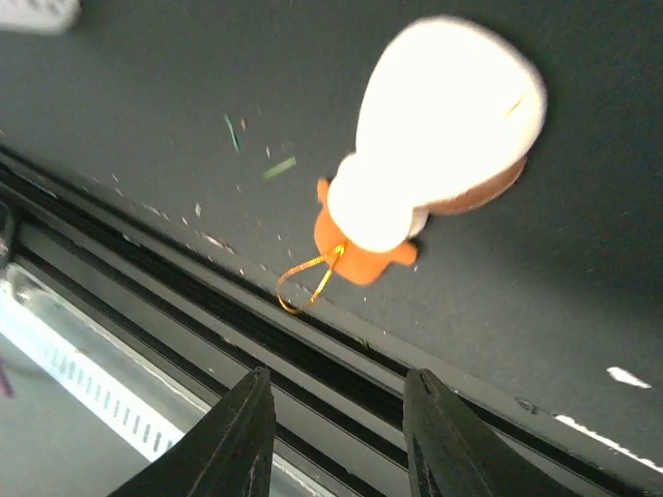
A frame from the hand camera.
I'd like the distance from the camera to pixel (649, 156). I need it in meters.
0.159 m.

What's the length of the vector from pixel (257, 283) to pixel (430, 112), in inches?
5.4 in.

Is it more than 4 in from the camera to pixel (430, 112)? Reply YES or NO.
YES.

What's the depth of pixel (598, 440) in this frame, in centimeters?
17.4 cm.

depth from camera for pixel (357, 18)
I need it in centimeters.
20.6 cm.

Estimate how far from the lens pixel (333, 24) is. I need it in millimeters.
212 mm.

